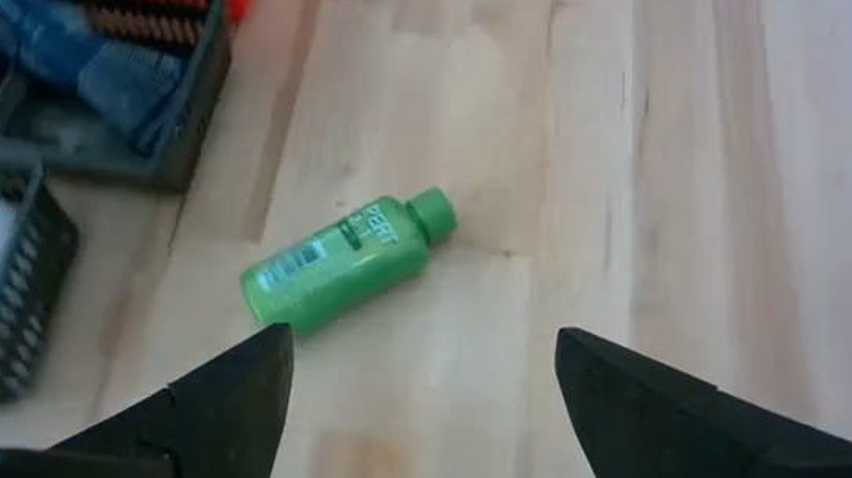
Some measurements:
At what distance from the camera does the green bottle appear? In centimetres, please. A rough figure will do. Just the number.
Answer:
22
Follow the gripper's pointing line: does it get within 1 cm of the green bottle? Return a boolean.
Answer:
False
